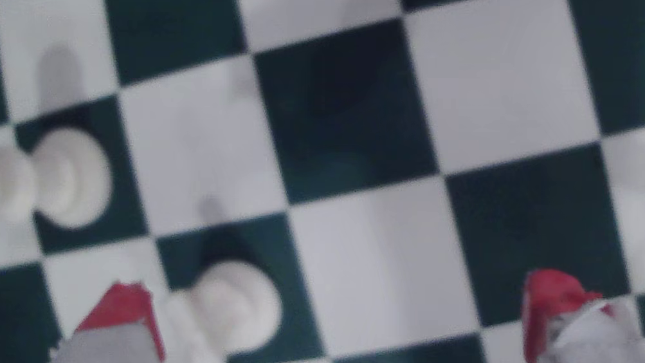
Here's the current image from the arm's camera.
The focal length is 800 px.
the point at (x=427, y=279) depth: 183 millimetres
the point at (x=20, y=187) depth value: 161 millimetres
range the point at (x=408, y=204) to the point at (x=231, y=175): 43 millimetres
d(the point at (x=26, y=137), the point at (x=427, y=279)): 114 millimetres
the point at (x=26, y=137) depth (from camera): 202 millimetres
